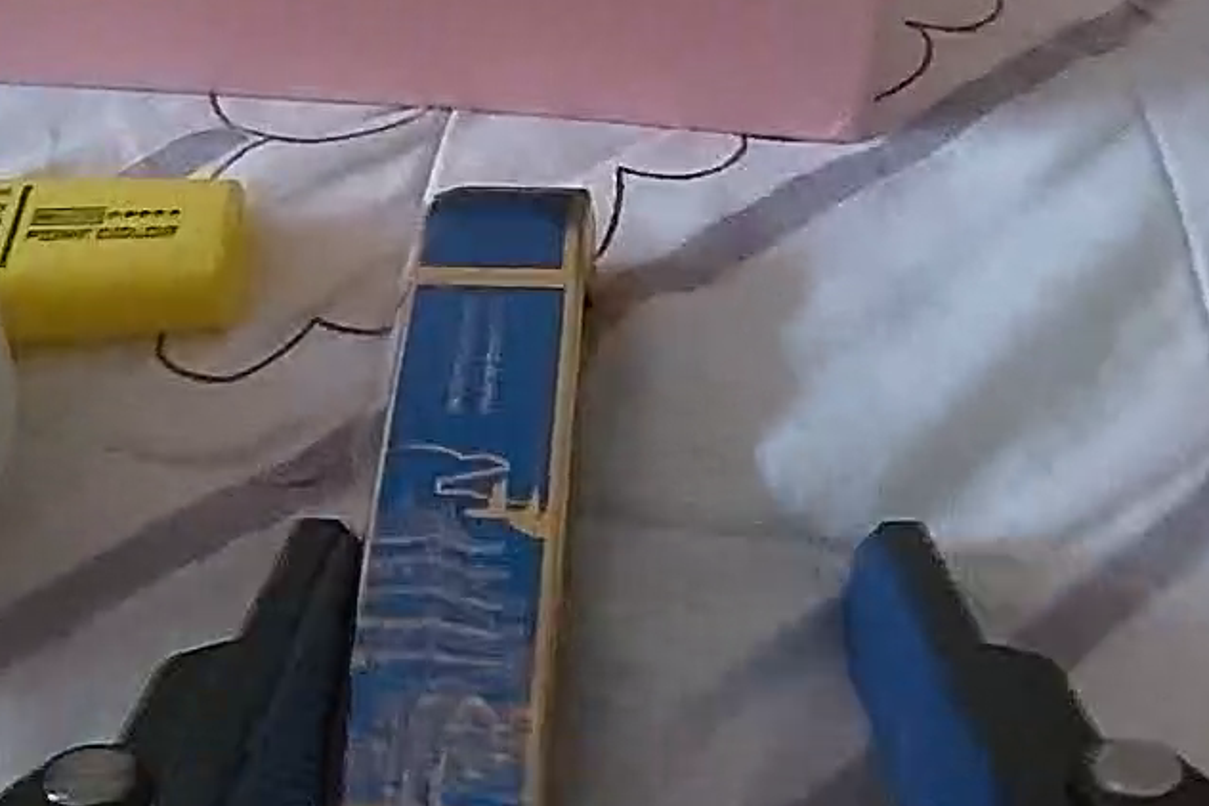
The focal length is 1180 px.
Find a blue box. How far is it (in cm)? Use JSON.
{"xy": [465, 535], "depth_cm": 10.8}
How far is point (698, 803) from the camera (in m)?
0.103
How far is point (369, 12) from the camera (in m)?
0.159
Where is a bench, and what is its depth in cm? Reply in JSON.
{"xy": [1200, 323], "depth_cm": 14.0}
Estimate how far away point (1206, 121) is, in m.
0.166
